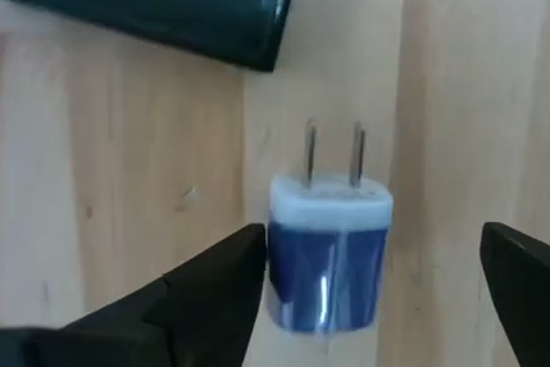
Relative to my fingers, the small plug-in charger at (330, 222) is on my left.
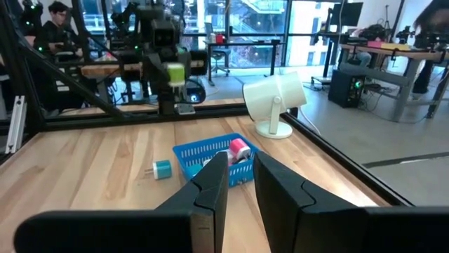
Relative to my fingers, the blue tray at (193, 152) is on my left.
